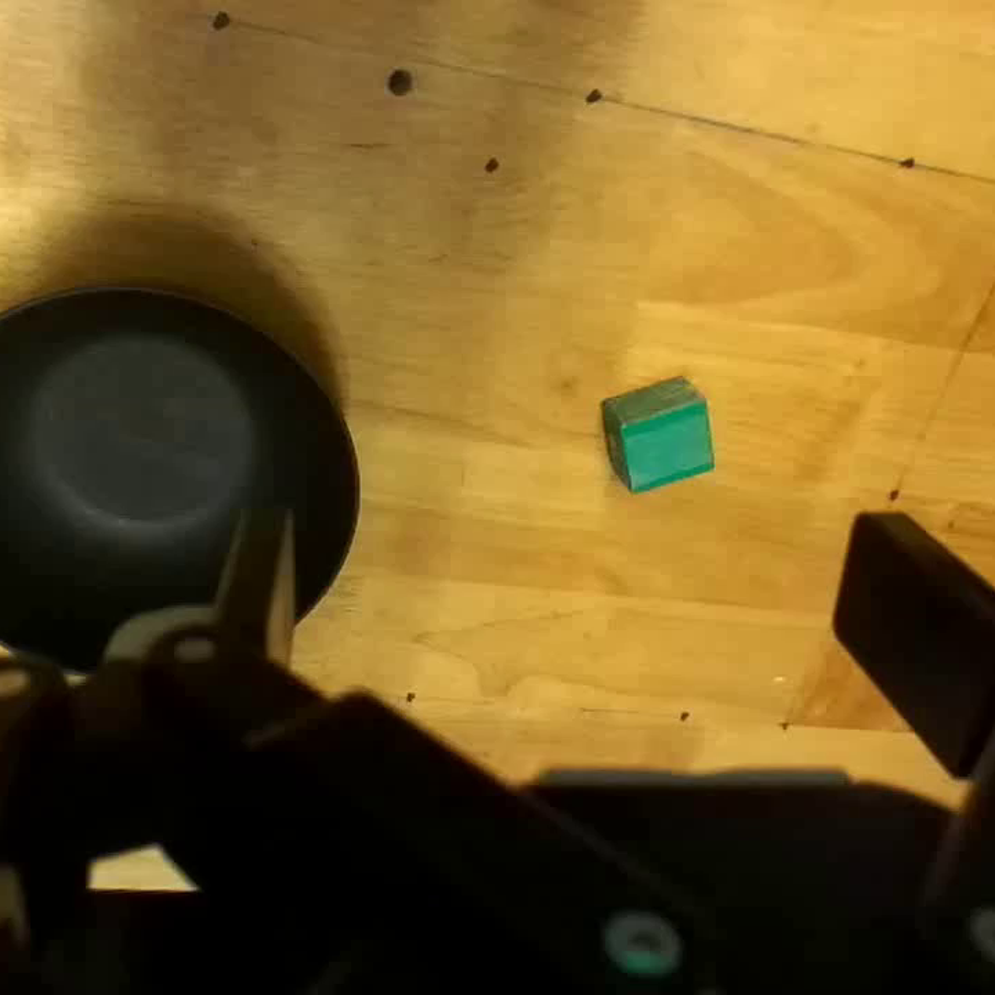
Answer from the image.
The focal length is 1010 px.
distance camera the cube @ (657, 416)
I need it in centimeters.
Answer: 44.1 centimeters.
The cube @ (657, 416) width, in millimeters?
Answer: 45 millimeters.
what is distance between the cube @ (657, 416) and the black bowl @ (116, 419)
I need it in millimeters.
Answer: 231 millimeters.
